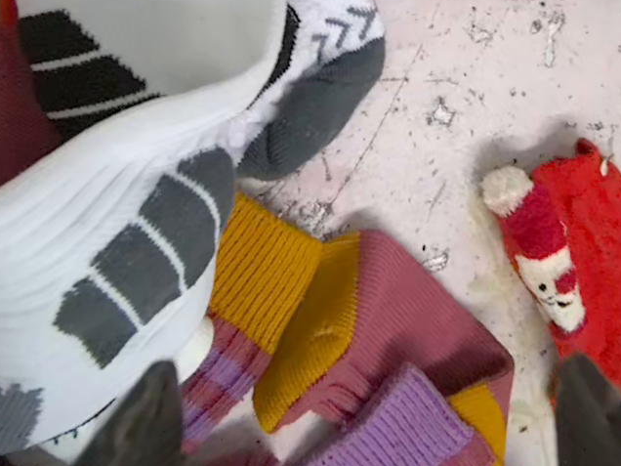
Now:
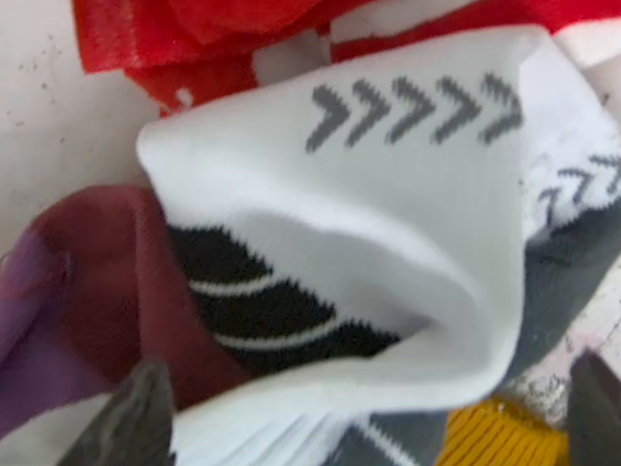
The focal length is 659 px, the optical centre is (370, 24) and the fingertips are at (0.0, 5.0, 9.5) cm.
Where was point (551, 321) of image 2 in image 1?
[318, 125]
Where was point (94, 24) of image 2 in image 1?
out of view
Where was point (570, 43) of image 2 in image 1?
out of view
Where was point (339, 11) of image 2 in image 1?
out of view
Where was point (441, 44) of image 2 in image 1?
out of view
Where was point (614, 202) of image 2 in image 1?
[363, 46]
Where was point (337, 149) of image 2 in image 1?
out of view
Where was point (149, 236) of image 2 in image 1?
[0, 41]
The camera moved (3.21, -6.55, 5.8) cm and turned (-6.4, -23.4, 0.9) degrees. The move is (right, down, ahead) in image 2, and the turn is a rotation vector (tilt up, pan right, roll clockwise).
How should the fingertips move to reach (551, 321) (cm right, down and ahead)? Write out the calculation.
Match in image 1: (318, 125)
Lens distortion: small
Without the rotation = (318, 125) rotated by (6.4, 23.4, -0.9) degrees = (596, 52)
Disparity in y = 52 - 321 = -269 px
Pixels from centre = 52 - 24 = 28 px
Depth = (focal length · move down - pixels from centre · move ahead) / disparity = (659 · (-6.55) - 28 · 5.8) / (-269) = (-4316.45 - 162.4) / (-269) = -4478.85 / (-269) = 16.7 cm
Right of the camera ≈ 4.6 cm
Down from the camera ≈ 7.1 cm
Offset = (right, down, depth) - fingertips = (4.6, 7.1, 16.7) - (0.0, 5.0, 9.5) = (4.6, 2.1, 7.2) cm
Between the fingers? no
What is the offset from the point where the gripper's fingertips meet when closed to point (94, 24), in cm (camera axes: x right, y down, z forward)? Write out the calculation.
Match in image 1: out of view, so can't triangulate
Depth by eye ≈ 15.9 cm
Right of the camera = (x - centre x) · depth / focal length = (94 - 370) · 15.9 / 659 = -6.7 cm
Down from the camera = (y - centre y) · depth / focal length = (24 - 24) · 15.9 / 659 = 0.0 cm
Offset = (right, down, depth) - fingertips = (-6.7, 0.0, 15.9) - (0.0, 5.0, 9.5) = (-6.7, -5.0, 6.4) cm
Between the fingers? no
